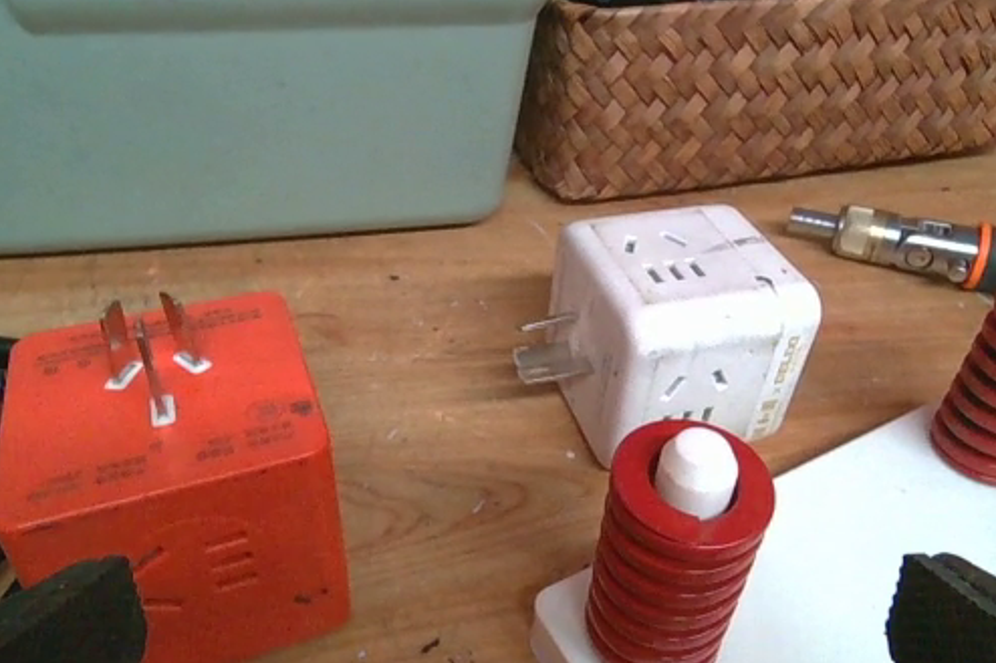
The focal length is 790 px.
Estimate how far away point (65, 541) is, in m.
0.14
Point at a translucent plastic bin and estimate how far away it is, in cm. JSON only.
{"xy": [170, 35], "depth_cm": 24.0}
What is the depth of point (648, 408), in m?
0.21
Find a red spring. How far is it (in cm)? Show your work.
Location: (668, 581)
Endpoints: (602, 529), (743, 583)
Size in the image = sqrt((743 - 602)**2 + (583 - 529)**2) = 151 px
Physical size ~ 2.7 cm
Distance = focal length * physical size / size in the image = 790 * 2.7 / 151 = 14.1 cm
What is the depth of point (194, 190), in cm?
28.1
